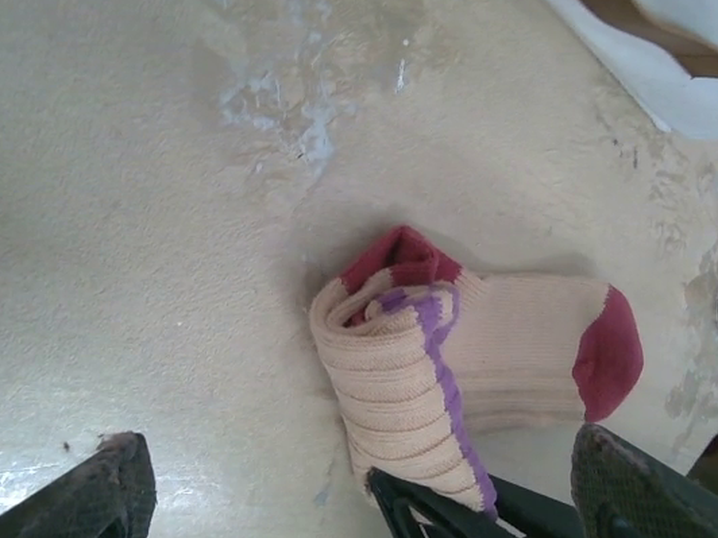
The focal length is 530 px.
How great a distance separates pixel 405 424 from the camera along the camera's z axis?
0.554 ft

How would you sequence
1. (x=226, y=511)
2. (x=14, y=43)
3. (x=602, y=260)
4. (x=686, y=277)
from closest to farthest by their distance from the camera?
1. (x=14, y=43)
2. (x=226, y=511)
3. (x=602, y=260)
4. (x=686, y=277)

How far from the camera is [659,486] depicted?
2.80 inches

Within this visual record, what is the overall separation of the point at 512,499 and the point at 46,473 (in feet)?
0.500

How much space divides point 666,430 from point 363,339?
1.158ft

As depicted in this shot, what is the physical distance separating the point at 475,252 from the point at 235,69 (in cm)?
12.8

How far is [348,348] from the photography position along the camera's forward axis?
161 millimetres

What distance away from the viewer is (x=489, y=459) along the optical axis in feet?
0.867

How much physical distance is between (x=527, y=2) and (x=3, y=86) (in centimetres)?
20.0

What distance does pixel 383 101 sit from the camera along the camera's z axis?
7.45 inches

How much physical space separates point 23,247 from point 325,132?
0.313ft

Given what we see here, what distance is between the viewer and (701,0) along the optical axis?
179mm

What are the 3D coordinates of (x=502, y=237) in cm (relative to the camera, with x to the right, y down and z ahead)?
(6.6, -1.4, 24.2)

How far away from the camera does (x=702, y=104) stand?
255 mm

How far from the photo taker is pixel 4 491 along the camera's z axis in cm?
13.4

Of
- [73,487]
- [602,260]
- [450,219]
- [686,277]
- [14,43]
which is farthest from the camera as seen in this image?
[686,277]

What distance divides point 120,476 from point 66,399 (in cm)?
6.8

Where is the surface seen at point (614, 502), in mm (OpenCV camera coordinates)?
(40, 36, 81)

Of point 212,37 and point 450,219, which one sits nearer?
point 212,37

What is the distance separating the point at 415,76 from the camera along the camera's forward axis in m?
0.196

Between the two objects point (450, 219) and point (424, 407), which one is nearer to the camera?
point (424, 407)

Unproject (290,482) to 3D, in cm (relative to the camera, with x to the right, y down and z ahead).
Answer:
(-2.5, 7.8, 19.1)

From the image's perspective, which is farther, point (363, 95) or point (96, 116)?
point (363, 95)
